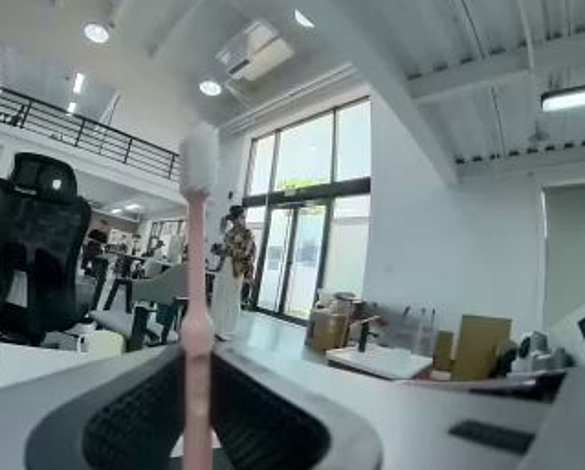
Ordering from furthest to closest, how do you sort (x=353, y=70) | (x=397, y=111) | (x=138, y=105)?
(x=138, y=105), (x=353, y=70), (x=397, y=111)

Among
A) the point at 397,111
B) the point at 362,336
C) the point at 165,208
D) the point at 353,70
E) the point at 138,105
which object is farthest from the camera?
the point at 165,208

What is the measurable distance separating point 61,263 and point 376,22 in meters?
2.374

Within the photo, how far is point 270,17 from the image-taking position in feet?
14.414

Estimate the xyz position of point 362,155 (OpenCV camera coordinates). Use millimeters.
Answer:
(1300, -1409, 5081)

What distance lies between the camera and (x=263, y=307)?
5.692 m

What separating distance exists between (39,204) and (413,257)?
4084mm

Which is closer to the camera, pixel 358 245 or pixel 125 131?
pixel 358 245

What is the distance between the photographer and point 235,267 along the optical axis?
309.6 centimetres

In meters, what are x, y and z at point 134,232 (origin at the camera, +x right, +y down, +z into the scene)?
(-4.135, -0.019, 6.514)

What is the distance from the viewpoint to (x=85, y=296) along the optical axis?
3.692 feet

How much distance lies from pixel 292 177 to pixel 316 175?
23.38 inches

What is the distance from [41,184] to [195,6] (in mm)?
5346

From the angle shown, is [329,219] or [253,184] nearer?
[329,219]

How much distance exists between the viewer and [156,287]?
142.2 centimetres

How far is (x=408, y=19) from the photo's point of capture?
5.469 ft

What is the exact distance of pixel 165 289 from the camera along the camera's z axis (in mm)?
1429

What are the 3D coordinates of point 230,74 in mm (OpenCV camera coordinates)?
(-1043, -3118, 4766)

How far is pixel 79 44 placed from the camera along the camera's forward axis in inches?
152.04

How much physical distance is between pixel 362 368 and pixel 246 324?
363.0 centimetres

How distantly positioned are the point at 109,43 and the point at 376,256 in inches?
266.92

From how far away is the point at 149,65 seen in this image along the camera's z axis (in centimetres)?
518.7

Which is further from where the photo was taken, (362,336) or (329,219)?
(329,219)
